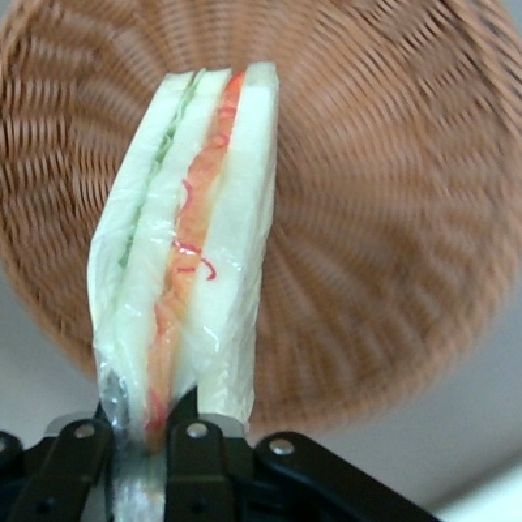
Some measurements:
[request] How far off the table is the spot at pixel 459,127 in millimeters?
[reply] 27 mm
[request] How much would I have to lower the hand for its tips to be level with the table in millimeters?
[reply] 171 mm
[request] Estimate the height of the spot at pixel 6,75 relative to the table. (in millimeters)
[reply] 51 mm
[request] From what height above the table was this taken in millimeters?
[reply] 307 mm
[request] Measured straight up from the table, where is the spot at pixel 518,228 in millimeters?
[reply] 57 mm
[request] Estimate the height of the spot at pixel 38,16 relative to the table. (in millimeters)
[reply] 47 mm
